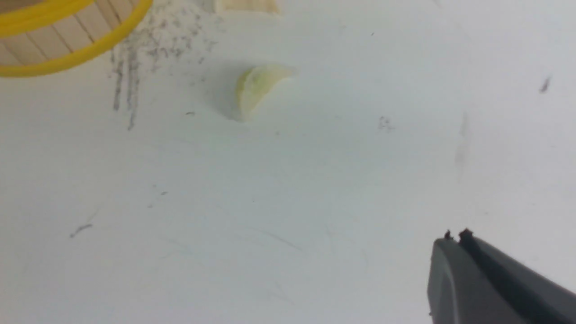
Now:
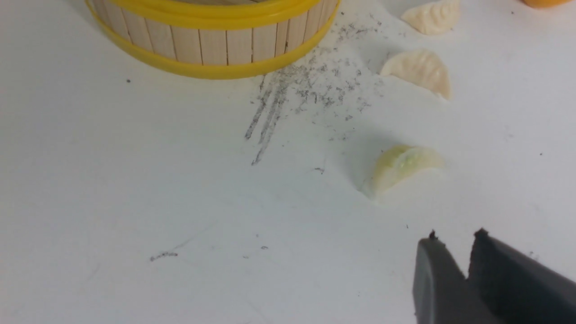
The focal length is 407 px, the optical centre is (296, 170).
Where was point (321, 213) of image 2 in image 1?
[202, 149]
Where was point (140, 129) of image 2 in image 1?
[18, 137]
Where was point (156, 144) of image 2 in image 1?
[37, 145]
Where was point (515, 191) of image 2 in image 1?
[354, 72]
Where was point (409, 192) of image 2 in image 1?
[270, 105]
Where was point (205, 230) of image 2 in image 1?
[108, 199]
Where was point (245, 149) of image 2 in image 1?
[118, 120]
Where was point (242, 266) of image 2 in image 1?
[150, 215]
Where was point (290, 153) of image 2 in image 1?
[159, 109]
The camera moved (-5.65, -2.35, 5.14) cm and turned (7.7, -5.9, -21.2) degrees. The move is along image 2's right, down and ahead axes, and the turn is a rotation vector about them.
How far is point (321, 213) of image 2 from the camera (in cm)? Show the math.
Same point in image 1: (202, 149)
Lens distortion: small
Without the rotation = (202, 149) rotated by (-7.7, 5.9, 21.2) degrees = (248, 178)
Shift in x = 248 - 321 = -73 px
Pixels from centre = 248 - 296 = -48 px
Depth = (focal length · move right - pixels from centre · move ahead) / shift = (407 · (-5.65) - (-48) · 5.14) / (-73) = (-2299.55 - (-246.72)) / (-73) = -2052.83 / (-73) = 28.1 cm
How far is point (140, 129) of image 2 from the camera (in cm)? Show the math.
Same point in image 1: (18, 137)
Lens distortion: small
Without the rotation = (18, 137) rotated by (-7.7, 5.9, 21.2) degrees = (97, 107)
Shift in x = 97 - 140 = -43 px
Pixels from centre = 97 - 296 = -199 px
Depth = (focal length · move right - pixels from centre · move ahead) / shift = (407 · (-5.65) - (-199) · 5.14) / (-43) = (-2299.55 - (-1022.86)) / (-43) = -1276.69 / (-43) = 29.7 cm
